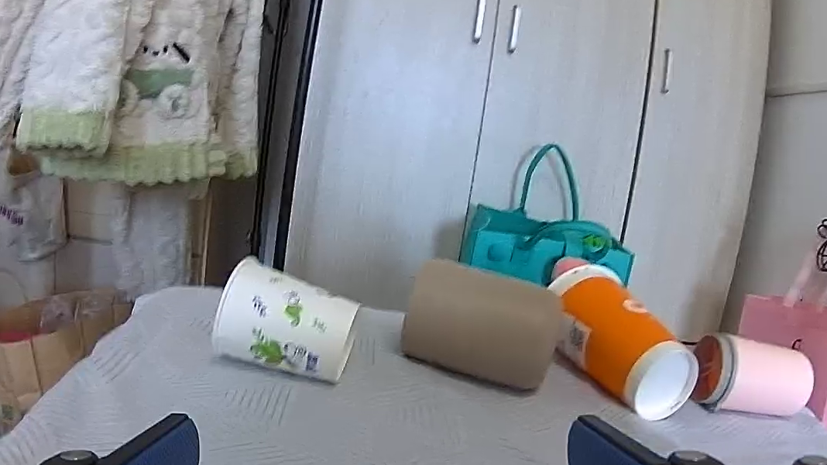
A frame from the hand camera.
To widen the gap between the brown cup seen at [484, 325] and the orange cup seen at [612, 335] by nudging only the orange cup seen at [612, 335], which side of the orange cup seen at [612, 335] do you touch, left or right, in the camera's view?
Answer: left
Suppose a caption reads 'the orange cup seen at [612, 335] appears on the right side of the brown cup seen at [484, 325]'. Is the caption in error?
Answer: no
